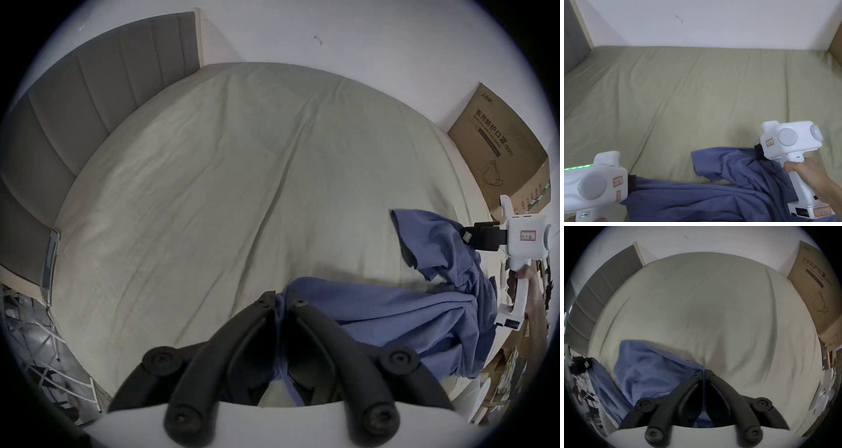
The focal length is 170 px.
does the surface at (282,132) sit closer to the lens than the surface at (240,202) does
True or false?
false
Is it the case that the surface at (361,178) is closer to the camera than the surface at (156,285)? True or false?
false
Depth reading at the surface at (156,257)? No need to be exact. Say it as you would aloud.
six inches
